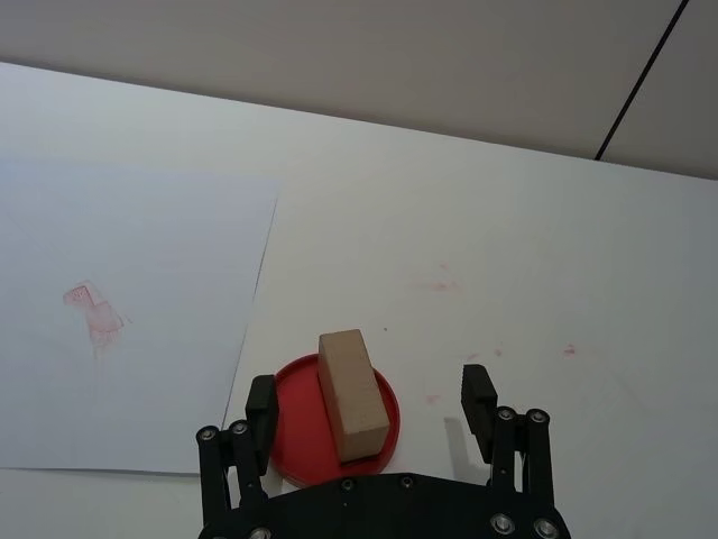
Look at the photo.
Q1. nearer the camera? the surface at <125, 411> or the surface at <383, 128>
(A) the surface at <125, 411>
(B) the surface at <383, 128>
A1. A

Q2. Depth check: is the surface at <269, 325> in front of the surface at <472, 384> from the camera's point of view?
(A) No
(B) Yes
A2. A

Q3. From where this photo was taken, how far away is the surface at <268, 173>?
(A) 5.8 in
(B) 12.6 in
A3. B

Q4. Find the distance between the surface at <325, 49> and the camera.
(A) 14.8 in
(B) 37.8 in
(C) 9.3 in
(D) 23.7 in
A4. A

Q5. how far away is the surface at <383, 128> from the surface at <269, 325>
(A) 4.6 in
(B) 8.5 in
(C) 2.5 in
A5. B

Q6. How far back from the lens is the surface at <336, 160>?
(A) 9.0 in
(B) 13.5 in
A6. B

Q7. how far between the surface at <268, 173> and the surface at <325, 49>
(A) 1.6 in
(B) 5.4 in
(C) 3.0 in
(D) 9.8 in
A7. B

